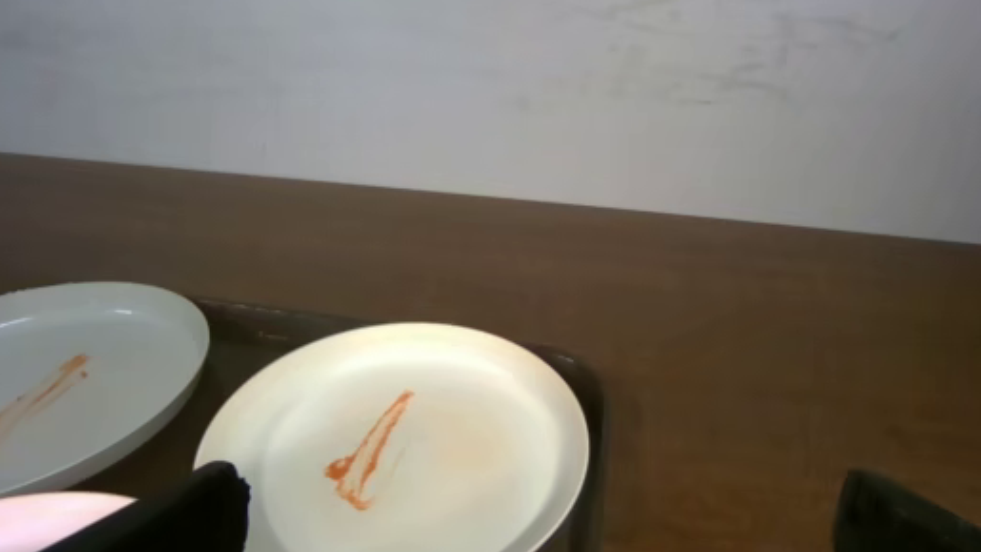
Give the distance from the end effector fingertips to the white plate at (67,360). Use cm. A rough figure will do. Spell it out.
Thirty-nine centimetres

